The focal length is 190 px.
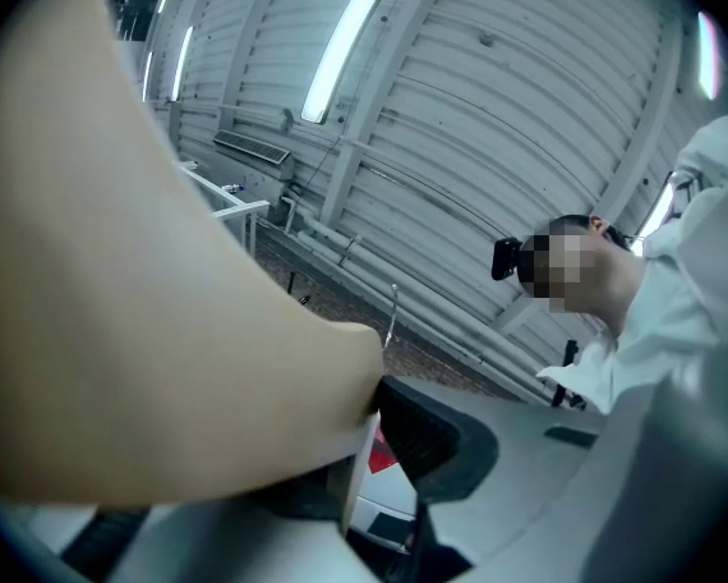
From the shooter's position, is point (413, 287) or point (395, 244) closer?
point (413, 287)

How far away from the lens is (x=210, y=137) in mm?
1894

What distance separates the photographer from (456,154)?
1.205 meters

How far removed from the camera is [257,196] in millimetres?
1729

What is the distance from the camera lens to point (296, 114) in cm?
142.9

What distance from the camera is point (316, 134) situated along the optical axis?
1526mm

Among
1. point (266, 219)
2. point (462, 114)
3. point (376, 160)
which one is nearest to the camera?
point (462, 114)

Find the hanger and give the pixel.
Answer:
(151, 310)

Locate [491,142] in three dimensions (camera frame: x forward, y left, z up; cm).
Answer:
(105.8, -95.8, 109.1)

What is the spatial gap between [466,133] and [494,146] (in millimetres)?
232

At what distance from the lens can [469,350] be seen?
62.60 inches

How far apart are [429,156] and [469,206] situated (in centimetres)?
51.0

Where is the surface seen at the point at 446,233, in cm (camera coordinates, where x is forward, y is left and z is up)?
(155.2, -71.3, 49.6)

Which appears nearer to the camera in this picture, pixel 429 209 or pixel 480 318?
pixel 429 209

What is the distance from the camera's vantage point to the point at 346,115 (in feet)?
4.342

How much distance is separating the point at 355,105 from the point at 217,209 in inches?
55.78

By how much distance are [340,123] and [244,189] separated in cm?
124.8

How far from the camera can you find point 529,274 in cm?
33.6
